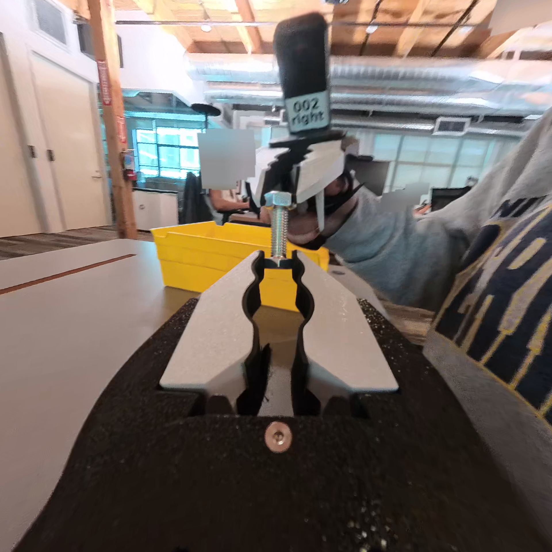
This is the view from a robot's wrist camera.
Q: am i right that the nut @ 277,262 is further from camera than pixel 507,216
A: no
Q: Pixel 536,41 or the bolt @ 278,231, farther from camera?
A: pixel 536,41
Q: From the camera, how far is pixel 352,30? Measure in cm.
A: 365.1
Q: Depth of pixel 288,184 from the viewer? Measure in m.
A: 0.196
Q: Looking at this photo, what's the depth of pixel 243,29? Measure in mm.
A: 3476
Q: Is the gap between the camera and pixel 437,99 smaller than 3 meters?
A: no
